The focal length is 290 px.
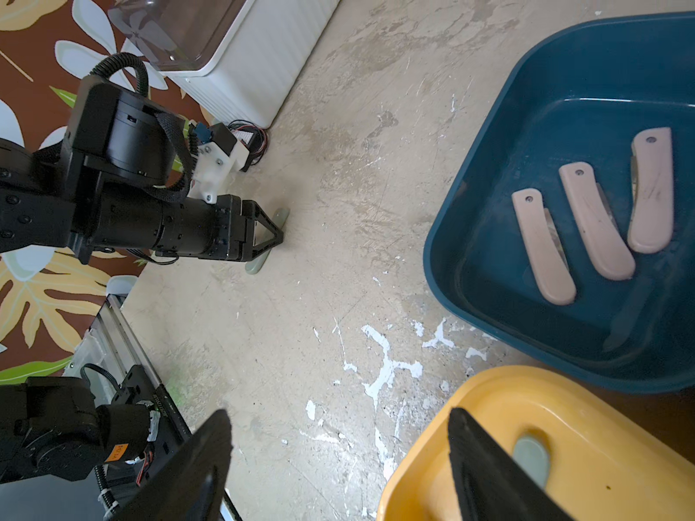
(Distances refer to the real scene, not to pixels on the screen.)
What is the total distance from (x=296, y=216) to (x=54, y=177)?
24.7 cm

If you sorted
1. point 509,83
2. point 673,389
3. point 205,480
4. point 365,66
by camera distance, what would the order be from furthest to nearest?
point 365,66 > point 509,83 > point 673,389 > point 205,480

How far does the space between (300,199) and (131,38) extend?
0.36 metres

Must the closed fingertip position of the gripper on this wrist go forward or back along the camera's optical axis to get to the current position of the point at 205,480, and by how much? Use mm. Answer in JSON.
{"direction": "back", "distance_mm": 17}

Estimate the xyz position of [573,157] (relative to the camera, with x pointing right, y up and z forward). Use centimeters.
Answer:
(20.1, 8.6, 27.0)

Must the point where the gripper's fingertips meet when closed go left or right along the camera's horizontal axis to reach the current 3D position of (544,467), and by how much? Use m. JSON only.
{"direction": "right", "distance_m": 0.136}

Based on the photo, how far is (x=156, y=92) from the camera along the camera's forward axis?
516 mm

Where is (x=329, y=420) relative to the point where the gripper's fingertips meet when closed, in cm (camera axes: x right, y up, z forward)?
(-1.5, -9.9, 19.8)

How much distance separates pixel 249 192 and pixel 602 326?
1.495 ft

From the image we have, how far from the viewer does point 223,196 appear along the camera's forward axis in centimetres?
31.8

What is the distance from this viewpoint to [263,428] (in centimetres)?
32.4

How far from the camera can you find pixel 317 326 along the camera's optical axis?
0.34m

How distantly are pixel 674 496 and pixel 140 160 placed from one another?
0.41m

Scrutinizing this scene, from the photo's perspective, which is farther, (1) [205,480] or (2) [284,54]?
(2) [284,54]

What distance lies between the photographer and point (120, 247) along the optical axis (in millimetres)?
249

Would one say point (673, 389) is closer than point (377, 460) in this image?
Yes

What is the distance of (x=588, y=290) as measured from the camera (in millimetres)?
233

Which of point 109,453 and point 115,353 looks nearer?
point 109,453

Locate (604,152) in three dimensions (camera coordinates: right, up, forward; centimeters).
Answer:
(21.9, 8.6, 26.0)

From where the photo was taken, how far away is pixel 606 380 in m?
0.16

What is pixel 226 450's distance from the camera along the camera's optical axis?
0.09 metres

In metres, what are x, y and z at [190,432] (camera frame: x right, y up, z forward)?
(-0.202, -0.206, 0.369)

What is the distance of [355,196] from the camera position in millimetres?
371

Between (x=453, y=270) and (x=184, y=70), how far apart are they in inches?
17.96

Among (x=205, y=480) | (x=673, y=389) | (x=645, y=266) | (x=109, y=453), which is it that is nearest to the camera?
(x=205, y=480)

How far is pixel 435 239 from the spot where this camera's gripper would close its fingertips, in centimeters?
17.3

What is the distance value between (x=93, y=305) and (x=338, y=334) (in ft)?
1.79
